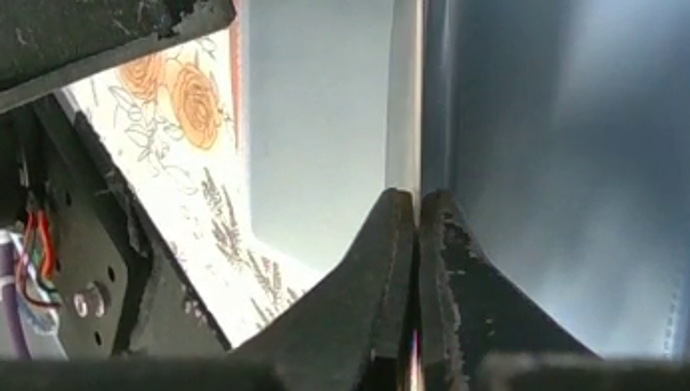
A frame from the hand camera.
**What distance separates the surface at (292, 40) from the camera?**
20.0 cm

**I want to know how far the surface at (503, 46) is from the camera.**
14.8 cm

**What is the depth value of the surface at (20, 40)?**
18.1 cm

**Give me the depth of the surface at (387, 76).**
17.8 cm

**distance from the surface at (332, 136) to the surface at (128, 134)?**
14.0 cm

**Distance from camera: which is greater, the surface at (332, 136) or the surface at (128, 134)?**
the surface at (128, 134)

